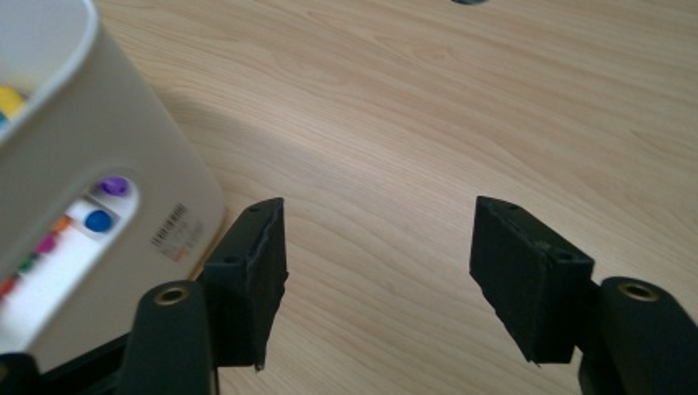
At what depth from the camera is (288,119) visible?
288 mm

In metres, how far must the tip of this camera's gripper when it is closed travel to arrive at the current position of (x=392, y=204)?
0.137

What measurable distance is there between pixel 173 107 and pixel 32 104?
209 mm

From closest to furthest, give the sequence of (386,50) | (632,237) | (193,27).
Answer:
(632,237), (386,50), (193,27)

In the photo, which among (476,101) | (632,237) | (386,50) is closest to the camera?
(632,237)

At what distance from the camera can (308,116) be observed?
28.8 centimetres

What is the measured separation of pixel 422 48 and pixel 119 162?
261 millimetres

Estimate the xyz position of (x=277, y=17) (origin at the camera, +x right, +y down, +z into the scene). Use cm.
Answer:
(-6.9, -17.5, 34.6)

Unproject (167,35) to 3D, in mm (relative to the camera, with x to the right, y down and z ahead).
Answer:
(-176, -158, 346)

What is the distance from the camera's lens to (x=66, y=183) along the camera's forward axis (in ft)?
0.399

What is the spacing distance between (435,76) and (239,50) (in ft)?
0.588

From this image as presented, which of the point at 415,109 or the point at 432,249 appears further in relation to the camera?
the point at 415,109

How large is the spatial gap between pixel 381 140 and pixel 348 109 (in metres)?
0.041

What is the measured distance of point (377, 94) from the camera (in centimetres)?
29.3

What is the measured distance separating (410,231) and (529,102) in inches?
5.73

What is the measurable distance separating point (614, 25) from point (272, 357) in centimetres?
38.4

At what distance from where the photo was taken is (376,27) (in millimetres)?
330

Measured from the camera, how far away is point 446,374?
0.654ft

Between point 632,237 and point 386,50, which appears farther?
point 386,50

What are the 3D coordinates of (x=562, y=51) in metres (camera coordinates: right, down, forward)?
(0.181, -0.124, 0.301)

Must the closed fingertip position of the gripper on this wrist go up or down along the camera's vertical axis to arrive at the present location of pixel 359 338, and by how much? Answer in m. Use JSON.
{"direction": "down", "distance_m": 0.076}

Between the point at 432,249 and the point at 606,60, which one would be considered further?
the point at 606,60

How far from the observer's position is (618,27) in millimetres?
310

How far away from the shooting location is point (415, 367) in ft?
0.662

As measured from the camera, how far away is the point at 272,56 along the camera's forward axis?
0.322 metres

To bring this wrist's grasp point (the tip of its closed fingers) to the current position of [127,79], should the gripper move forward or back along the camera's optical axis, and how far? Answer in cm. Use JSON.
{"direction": "forward", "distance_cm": 2.3}

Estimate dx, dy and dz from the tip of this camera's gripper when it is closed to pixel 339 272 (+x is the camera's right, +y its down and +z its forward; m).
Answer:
(-0.014, 0.041, 0.117)
